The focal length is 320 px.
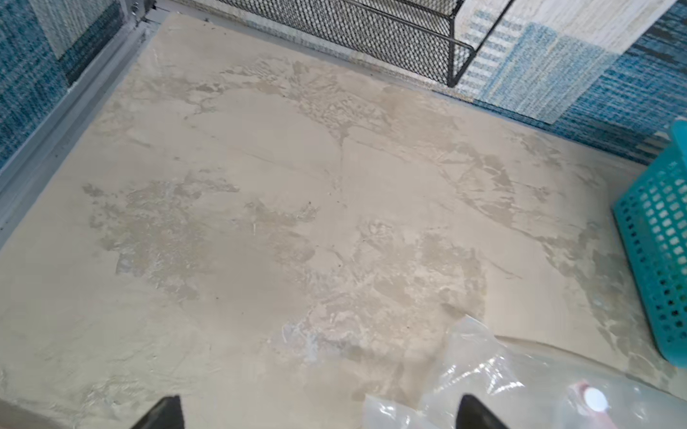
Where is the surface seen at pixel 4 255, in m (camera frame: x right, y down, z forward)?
(-0.263, 0.030, 0.230)

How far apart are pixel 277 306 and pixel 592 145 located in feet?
1.860

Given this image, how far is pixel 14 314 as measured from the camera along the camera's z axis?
214mm

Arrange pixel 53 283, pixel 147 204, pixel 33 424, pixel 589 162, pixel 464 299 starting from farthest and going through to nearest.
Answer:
1. pixel 589 162
2. pixel 464 299
3. pixel 147 204
4. pixel 53 283
5. pixel 33 424

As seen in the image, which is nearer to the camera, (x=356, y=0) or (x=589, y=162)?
(x=356, y=0)

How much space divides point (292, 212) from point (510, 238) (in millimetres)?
251

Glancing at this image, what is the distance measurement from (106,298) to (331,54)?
15.13 inches

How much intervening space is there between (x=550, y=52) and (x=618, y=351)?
0.345 metres

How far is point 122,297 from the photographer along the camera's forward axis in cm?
24.0

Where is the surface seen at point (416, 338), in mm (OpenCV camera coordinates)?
(64, 105, 295)

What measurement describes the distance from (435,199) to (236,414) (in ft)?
0.930

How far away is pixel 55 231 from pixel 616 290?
0.571 meters

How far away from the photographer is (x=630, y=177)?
0.514 meters

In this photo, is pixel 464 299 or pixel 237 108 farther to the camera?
pixel 237 108

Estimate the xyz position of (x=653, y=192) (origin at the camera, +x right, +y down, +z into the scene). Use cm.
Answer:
(34.7, -2.2, 39.4)

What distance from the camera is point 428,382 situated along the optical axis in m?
0.278

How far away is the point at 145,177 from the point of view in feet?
0.961

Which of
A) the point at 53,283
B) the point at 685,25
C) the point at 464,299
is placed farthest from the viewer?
the point at 685,25

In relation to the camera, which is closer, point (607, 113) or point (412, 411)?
point (412, 411)

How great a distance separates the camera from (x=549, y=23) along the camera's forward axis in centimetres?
42.5

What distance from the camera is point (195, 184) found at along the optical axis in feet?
0.997

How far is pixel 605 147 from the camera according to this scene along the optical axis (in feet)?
1.839

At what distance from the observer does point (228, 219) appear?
29.7 centimetres
